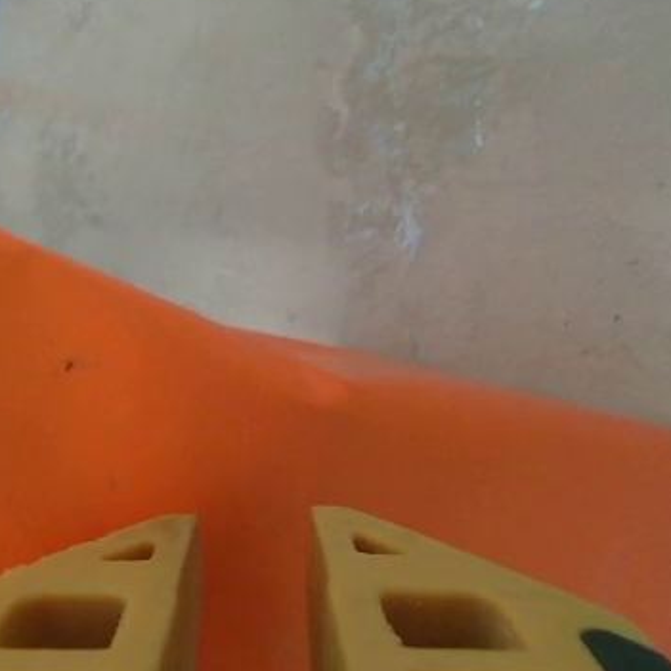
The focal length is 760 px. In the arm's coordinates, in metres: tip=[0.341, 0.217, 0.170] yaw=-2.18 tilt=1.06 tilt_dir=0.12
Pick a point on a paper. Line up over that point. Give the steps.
Paper: pixel (123, 392)
Going straight down, the gripper lands at: (649, 510)
Gap right in the image ~ -0.010 m
Gap up in the image ~ 0.018 m
Image right, in the arm's axes = (cos(yaw), sin(yaw)) = (cos(-2.18), sin(-2.18)) = (-0.572, -0.820)
Image up, in the arm's axes = (-sin(yaw), cos(yaw)) = (0.820, -0.572)
Move = gap right * image right + gap up * image up = -0.010 * (-0.572, -0.820) + 0.018 * (0.820, -0.572) = (0.020, -0.002) m
Goal = tip + move = (0.341, 0.217) + (0.020, -0.002) = (0.361, 0.215) m
Distance to move = sqrt(0.020**2 + (-0.002)**2) = 0.02010 m
Lined up to begin with (within 0.02 m)? 0.02010 >= 0.02, so no
